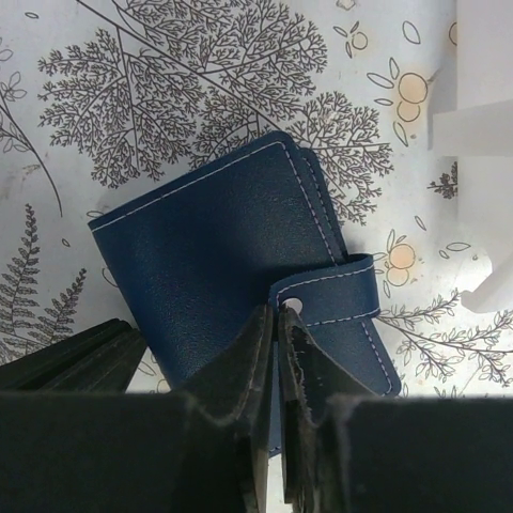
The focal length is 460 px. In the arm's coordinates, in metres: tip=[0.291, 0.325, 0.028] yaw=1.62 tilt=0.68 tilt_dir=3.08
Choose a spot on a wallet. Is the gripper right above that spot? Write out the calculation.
Wallet: at (224, 245)
Spot straight below the gripper: (271, 298)
Offset right in the picture ≈ -0.016 m
Offset up in the picture ≈ 0.024 m
Picture right, in the arm's axes = (cos(yaw), sin(yaw)) = (cos(1.62), sin(1.62)) = (-0.049, 0.999)
Picture up, in the arm's axes = (-sin(yaw), cos(yaw)) = (-0.999, -0.049)
Move = offset right · picture right + offset up · picture up = -0.016 · (-0.049, 0.999) + 0.024 · (-0.999, -0.049) = (-0.023, -0.017) m
New position = tip + move = (0.291, 0.325) + (-0.023, -0.017) = (0.268, 0.308) m
Length of the move = √((-0.023)² + (-0.017)²) = 0.029 m
Lined up (within 0.02 m)? 0.029 ≥ 0.02, so no
